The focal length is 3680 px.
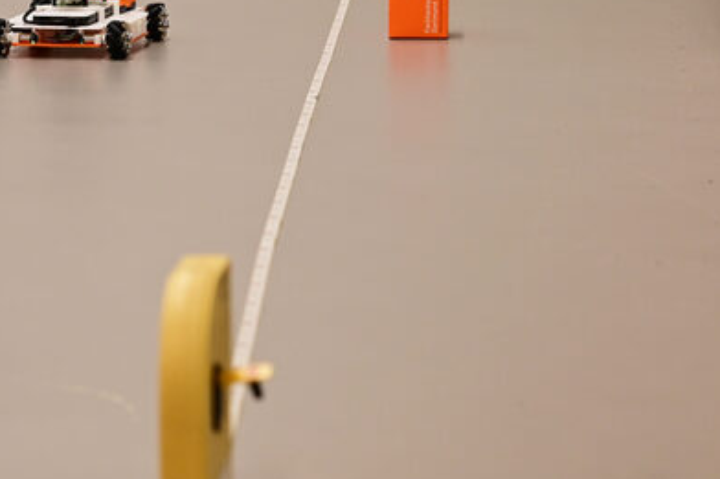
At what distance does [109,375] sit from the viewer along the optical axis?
4285 millimetres

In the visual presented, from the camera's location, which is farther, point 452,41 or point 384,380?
point 452,41

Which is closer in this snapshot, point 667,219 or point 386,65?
point 667,219

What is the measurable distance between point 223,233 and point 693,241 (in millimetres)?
679

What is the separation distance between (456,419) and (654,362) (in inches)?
16.3

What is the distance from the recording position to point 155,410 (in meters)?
4.08

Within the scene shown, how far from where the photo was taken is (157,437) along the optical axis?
395 centimetres

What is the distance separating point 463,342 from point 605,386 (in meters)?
0.32

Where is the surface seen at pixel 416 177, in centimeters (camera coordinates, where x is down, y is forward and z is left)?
(-10, 594, -9)

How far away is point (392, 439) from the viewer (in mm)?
3921

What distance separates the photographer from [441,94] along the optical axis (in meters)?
7.12

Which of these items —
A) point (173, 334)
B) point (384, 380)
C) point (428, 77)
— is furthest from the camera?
point (428, 77)

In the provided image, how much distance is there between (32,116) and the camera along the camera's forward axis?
6855 millimetres

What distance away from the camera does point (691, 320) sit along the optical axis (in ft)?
15.2

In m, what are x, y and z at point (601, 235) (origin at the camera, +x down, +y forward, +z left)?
(-0.01, 5.32, -0.35)

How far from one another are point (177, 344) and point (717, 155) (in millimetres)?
3101

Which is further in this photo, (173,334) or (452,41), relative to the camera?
(452,41)

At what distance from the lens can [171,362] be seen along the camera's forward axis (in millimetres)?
3227

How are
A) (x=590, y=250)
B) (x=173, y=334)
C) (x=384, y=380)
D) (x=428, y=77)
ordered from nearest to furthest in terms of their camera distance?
(x=173, y=334) → (x=384, y=380) → (x=590, y=250) → (x=428, y=77)

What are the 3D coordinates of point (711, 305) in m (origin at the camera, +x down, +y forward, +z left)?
(0.08, 4.74, -0.45)

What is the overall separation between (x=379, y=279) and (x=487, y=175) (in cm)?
105

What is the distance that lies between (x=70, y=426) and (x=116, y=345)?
19.4 inches

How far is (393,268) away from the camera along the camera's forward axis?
5037 millimetres
